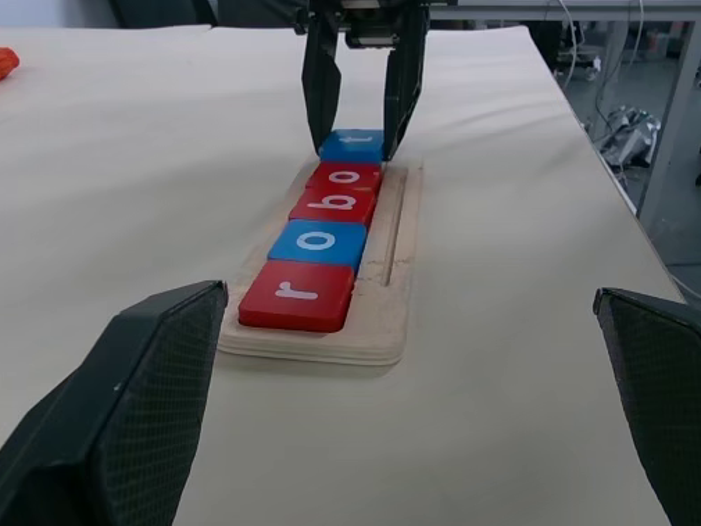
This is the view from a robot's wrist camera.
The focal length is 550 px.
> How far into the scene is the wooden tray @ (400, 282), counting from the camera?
185 mm
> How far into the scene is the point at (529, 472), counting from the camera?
123 mm
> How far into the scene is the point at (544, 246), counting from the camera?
217 mm
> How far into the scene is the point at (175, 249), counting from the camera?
222 mm
